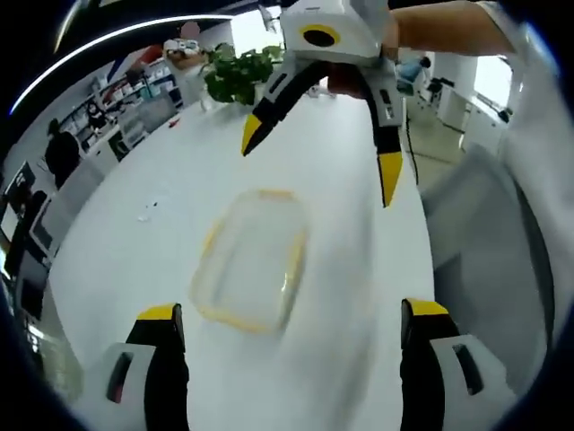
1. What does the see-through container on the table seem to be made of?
Clear plastic or glass
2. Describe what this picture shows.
A wide-angle view of an office-like room shows a clear container with a yellowish rim on a white table, with a gripper's jaws at the bottom and another black, white and yellow gripper held above.
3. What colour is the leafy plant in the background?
The leafy plant is green.
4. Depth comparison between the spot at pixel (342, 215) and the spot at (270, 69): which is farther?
spot at (270, 69)
